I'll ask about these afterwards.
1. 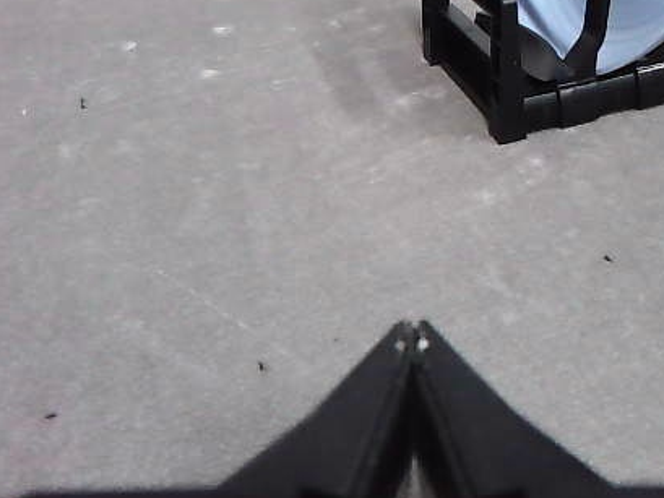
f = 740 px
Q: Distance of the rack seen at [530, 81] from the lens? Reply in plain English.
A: Its depth is about 38.0 centimetres.
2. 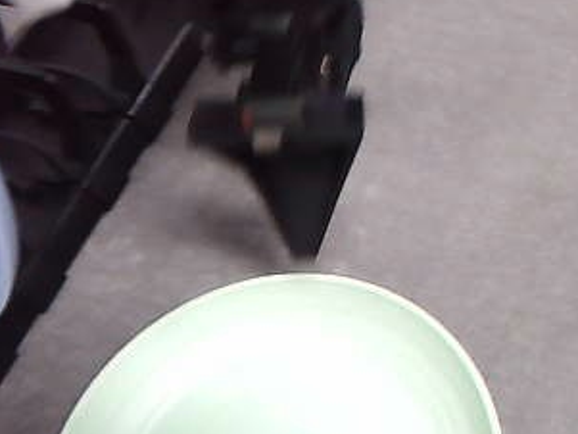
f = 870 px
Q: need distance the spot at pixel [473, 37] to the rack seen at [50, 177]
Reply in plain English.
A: It comes to 24.7 centimetres.
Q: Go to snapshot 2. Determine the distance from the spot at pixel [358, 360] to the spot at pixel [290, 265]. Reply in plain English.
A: It comes to 7.4 centimetres.
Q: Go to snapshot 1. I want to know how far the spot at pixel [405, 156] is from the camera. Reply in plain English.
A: 38.0 centimetres.
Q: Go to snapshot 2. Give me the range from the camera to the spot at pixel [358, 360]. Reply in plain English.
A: The spot at pixel [358, 360] sits about 40.7 centimetres away.
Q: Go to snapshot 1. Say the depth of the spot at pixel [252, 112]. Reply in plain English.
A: 43.4 centimetres from the camera.
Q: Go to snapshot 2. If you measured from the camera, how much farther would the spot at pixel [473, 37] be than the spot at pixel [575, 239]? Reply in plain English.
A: Looks like 8.9 centimetres.
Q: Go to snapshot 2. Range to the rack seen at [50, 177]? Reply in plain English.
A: Depth: 50.6 centimetres.
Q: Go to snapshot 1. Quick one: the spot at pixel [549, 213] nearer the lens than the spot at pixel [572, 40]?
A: yes
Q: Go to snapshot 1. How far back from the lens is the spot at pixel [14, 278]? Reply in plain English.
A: 33.9 centimetres, roughly.
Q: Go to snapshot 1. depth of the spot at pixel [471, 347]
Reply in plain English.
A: Depth: 27.4 centimetres.
